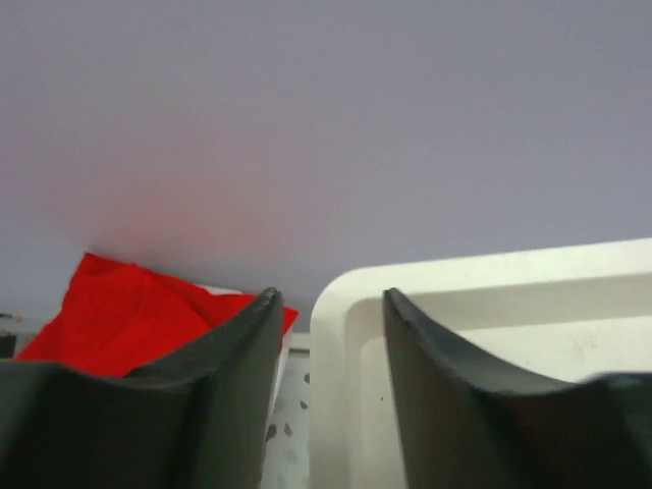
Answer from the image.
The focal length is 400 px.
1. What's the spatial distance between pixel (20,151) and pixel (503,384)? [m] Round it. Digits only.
0.36
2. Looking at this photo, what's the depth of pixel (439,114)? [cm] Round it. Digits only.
22
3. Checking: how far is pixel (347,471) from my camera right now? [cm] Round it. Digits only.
14
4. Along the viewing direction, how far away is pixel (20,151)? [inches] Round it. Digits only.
11
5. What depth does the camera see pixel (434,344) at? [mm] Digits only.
93
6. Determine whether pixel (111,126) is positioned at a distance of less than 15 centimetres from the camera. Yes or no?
no
